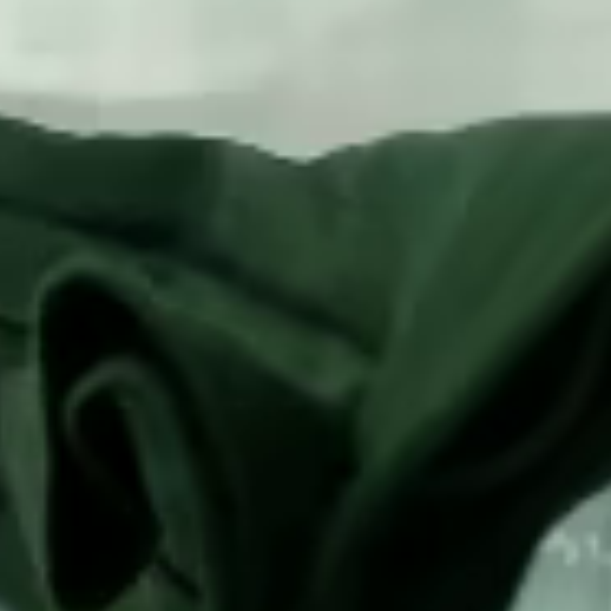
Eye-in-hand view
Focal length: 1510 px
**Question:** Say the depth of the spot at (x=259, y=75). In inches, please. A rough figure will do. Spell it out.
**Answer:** nineteen inches

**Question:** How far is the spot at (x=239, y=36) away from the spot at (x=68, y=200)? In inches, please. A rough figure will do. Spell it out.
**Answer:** three inches

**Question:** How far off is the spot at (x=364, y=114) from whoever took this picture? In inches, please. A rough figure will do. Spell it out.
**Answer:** eighteen inches

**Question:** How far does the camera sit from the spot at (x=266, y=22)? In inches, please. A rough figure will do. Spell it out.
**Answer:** nineteen inches

